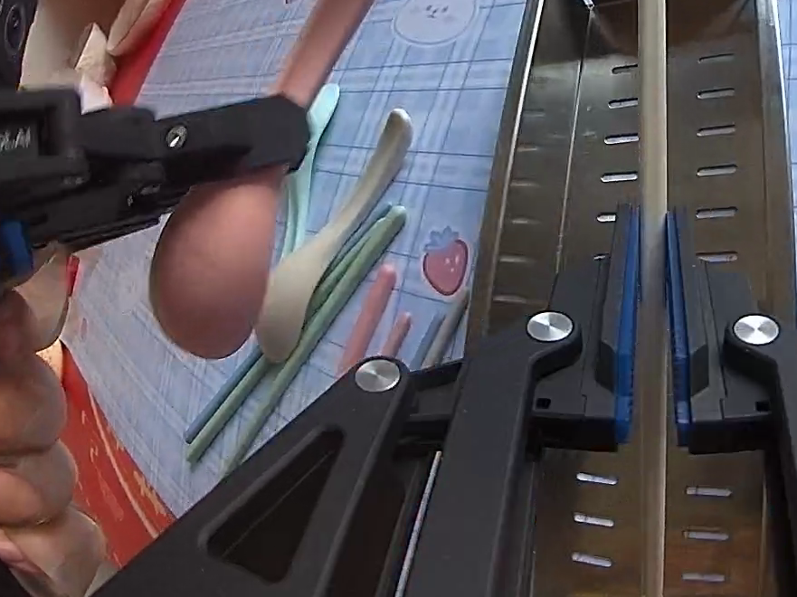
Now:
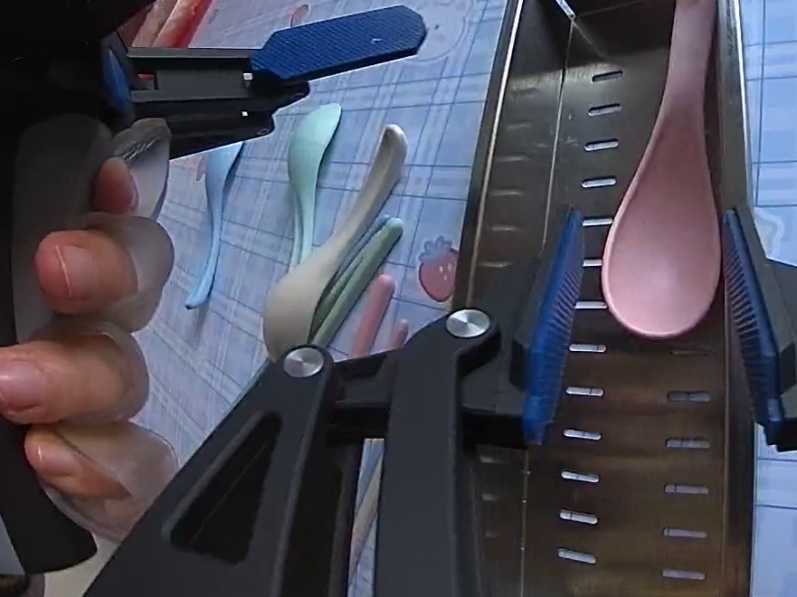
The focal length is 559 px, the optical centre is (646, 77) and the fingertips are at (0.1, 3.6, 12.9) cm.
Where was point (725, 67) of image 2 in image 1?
[765, 65]
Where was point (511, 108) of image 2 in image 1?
[532, 97]
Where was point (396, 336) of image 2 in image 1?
[398, 328]
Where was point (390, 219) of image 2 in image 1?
[393, 206]
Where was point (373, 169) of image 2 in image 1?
[375, 154]
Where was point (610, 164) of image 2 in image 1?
[630, 158]
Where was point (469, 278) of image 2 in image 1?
[490, 271]
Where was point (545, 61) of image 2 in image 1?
[564, 51]
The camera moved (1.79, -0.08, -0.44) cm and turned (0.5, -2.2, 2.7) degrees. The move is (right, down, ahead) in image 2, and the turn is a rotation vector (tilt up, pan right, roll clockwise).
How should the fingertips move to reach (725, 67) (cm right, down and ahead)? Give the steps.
In image 1: (765, 65)
Lens distortion: small
Without the rotation = (765, 65) rotated by (-0.5, 2.2, -2.7) degrees = (787, 64)
Shift in x = 787 − 725 = 62 px
Pixels from centre = 787 − 646 = 141 px
Depth = (focal length × move right − pixels from centre × move ahead) ÷ shift = (559 × 1.79 − 141 × (-0.44)) ÷ 62 = (1000.61 − (-62.04)) ÷ 62 = 1062.65 ÷ 62 = 17.1 cm
Right of the camera = (x − centre x) × depth ÷ focal length = (725 − 646) × 17.1 ÷ 559 = 2.4 cm
Down from the camera = (y − centre y) × depth ÷ focal length = (67 − 77) × 17.1 ÷ 559 = -0.3 cm
Offset = (right, down, depth) − fingertips = (2.4, -0.3, 17.1) − (0.1, 3.6, 12.9) = (2.3, -3.9, 4.2) cm
Would the fingertips close on that exact spot? no
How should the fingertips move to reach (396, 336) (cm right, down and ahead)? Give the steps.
In image 1: (398, 328)
Lens distortion: too large to triangulate
Estimated depth ≈ 20.8 cm
Right of the camera ≈ -11.0 cm
Down from the camera ≈ 11.3 cm
Offset = (right, down, depth) − fingertips = (-11.0, 11.3, 20.8) − (0.1, 3.6, 12.9) = (-11.1, 7.7, 7.9) cm
Would the fingertips close on that exact spot? no
